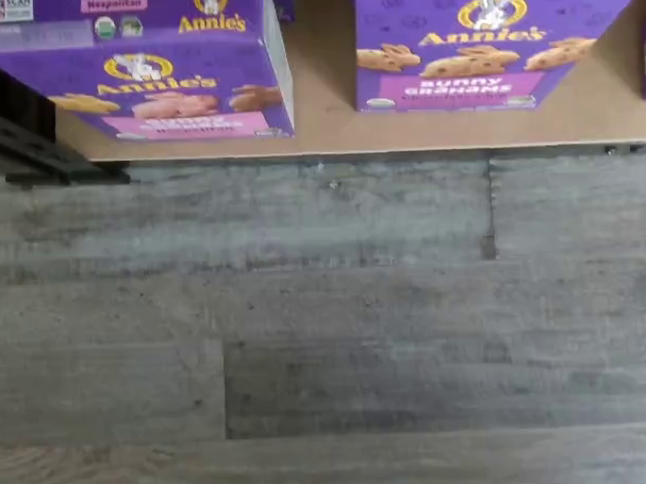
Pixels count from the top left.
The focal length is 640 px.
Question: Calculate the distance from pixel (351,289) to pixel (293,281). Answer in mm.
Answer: roughly 52 mm

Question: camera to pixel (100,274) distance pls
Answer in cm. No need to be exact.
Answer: roughly 57 cm

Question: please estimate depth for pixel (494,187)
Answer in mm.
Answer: roughly 562 mm

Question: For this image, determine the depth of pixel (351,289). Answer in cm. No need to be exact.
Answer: roughly 56 cm

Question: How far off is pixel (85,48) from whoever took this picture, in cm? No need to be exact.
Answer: roughly 31 cm

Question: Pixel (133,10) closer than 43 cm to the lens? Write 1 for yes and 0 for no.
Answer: 1

